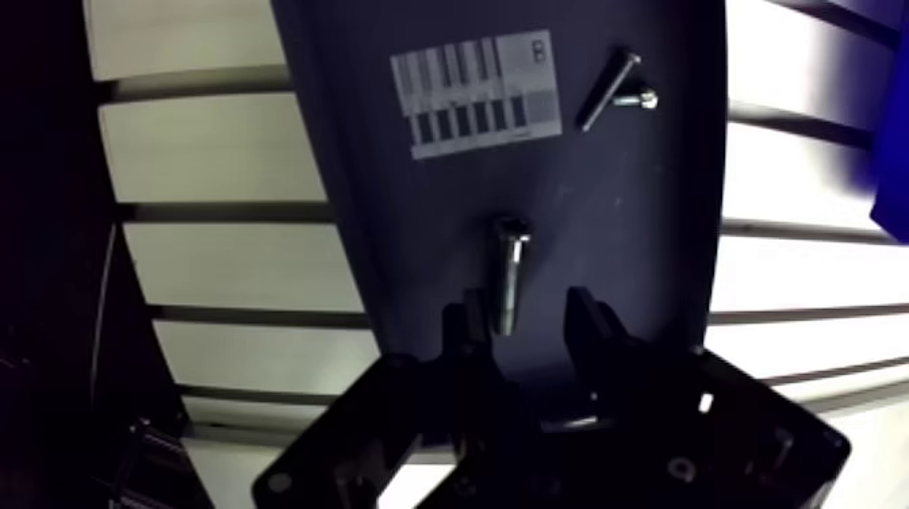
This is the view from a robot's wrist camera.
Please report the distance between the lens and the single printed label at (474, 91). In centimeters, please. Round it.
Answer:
About 16 cm
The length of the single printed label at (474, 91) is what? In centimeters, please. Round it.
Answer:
About 5 cm
